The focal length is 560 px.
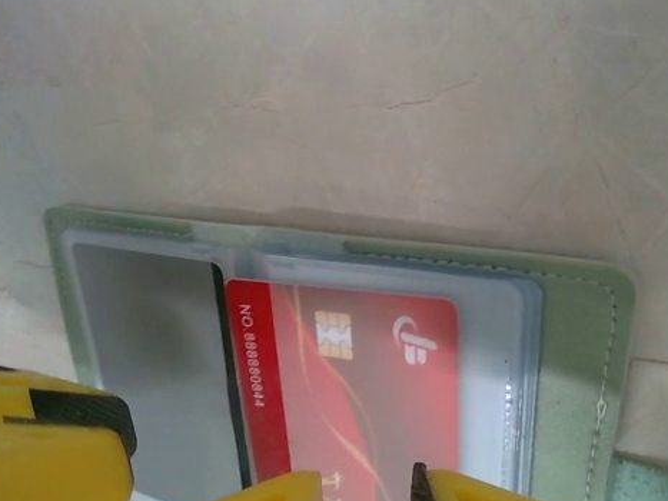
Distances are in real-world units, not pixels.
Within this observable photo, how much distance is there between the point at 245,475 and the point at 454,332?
0.081m

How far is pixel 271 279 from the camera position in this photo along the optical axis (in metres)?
0.127

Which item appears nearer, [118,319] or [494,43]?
[494,43]

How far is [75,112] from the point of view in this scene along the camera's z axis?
0.156 metres

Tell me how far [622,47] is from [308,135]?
0.062 meters

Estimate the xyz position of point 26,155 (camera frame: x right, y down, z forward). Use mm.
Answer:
(-90, -28, 171)

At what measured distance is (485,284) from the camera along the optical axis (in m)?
0.105

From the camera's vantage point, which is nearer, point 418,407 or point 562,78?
point 562,78

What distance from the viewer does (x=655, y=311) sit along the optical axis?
0.321 ft

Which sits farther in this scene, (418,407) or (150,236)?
(150,236)

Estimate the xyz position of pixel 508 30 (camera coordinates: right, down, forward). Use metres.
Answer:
(0.030, -0.038, 0.098)

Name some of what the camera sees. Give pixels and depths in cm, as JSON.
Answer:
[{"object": "worktop", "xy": [409, 72], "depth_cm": 10.8}]

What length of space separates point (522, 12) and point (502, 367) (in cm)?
6.4

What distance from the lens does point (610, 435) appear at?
0.102 metres

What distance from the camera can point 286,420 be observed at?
135 mm

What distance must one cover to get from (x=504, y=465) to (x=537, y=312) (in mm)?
35

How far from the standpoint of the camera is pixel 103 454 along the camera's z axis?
107 mm

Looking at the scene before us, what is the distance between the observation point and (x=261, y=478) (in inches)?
5.72
